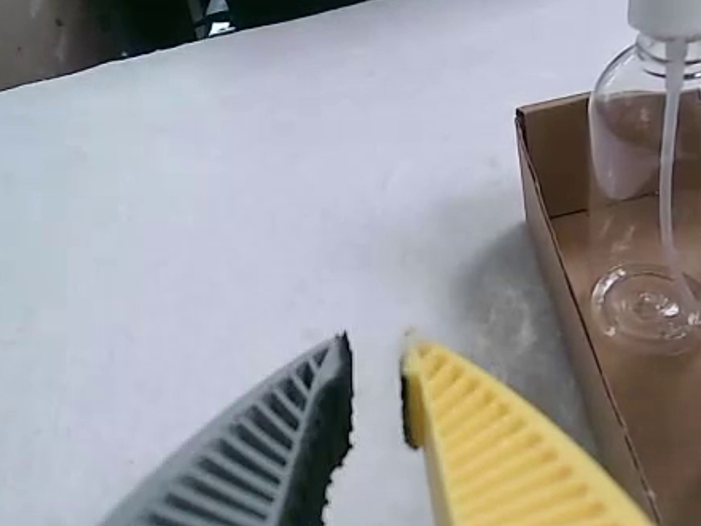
Q1. Which has more distance from the camera: point (x=622, y=376) or point (x=260, y=172)? Answer in a sentence.
A1. That's point (x=260, y=172).

Q2. Looking at this photo, would you say point (x=258, y=182) is nearer to the camera than point (x=316, y=281)? Write 1 for yes and 0 for no.
A2. 0

Q3. How far away does point (x=582, y=86) sit from the point where this was shot? No need to be exact. Tell me briefly.
A3. About 419 millimetres.

Q4. dist point (x=258, y=182) to point (x=660, y=3)? No need to be exact. Tell me briefly.
A4. About 263 millimetres apart.

